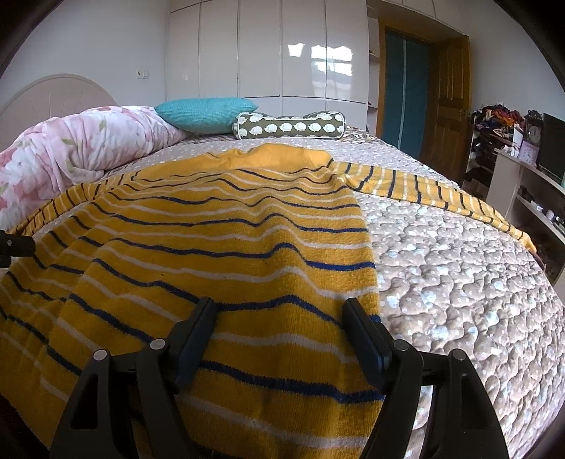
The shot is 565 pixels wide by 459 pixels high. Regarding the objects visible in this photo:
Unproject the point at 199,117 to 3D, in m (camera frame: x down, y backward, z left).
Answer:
(-0.490, -0.702, 0.309)

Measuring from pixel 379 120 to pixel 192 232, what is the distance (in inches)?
115.82

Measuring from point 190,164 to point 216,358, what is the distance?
38.0 cm

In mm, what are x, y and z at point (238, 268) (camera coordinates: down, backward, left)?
(16, -138, 26)

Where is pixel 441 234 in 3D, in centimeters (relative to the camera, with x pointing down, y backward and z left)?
(-0.9, -18.6, -17.6)

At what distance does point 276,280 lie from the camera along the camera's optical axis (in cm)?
12.2

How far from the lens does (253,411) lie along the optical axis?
66 millimetres

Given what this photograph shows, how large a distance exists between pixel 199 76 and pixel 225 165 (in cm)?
212.6

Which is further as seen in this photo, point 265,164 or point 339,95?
point 339,95

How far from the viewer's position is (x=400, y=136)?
2512 millimetres

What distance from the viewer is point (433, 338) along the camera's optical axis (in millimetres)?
95

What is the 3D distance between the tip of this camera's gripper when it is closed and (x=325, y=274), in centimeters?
3.3

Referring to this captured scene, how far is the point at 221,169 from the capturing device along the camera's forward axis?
0.347 metres

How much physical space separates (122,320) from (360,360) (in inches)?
4.78

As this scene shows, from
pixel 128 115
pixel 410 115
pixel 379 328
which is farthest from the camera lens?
pixel 410 115

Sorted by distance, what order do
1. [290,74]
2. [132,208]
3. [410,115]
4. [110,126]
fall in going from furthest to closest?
[410,115]
[290,74]
[110,126]
[132,208]

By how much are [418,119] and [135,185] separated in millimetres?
3503

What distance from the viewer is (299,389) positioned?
2.82 inches

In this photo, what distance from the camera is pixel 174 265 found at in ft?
0.460

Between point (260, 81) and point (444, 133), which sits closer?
point (260, 81)

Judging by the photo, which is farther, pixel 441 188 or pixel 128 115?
pixel 128 115

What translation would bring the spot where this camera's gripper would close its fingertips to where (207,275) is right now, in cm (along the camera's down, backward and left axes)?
(-1.6, -0.3, 4.6)

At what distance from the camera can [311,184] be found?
26.2 centimetres

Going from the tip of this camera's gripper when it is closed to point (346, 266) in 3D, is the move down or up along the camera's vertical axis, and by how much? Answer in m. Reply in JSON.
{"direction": "up", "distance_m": 0.021}

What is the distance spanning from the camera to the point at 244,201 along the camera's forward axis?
8.61 inches

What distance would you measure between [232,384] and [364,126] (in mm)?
2361

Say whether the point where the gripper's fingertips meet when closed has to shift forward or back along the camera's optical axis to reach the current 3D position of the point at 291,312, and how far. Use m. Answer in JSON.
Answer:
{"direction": "back", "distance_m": 0.028}
